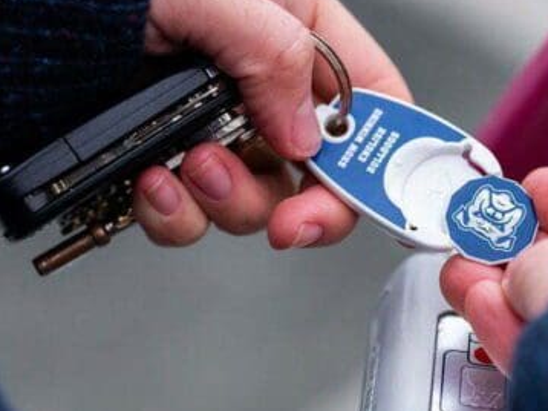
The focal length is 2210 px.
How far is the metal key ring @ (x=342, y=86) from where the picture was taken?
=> About 60.7 cm
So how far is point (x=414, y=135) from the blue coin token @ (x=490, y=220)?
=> About 4.8 cm
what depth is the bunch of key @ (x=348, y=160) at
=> About 60.4 cm
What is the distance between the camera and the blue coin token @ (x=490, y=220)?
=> About 56.3 cm
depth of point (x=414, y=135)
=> About 60.1 cm
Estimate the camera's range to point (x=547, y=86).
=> About 61.7 cm
